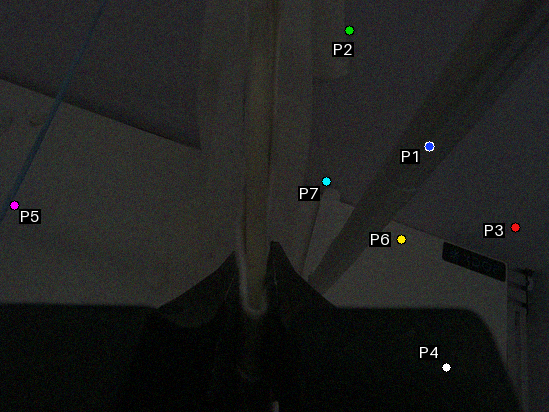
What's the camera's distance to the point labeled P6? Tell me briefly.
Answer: That's 558 millimetres.
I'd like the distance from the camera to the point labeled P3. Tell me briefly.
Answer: That's 494 millimetres.
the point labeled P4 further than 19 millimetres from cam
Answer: Yes.
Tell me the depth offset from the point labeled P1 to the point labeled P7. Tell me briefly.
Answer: The point labeled P7 is 418 millimetres farther back.
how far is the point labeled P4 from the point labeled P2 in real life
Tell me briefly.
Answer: Estimated: 364 millimetres.
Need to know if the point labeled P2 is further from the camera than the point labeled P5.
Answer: No.
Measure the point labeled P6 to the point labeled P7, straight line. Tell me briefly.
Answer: Close to 158 millimetres.
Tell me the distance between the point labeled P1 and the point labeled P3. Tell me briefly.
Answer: roughly 460 millimetres
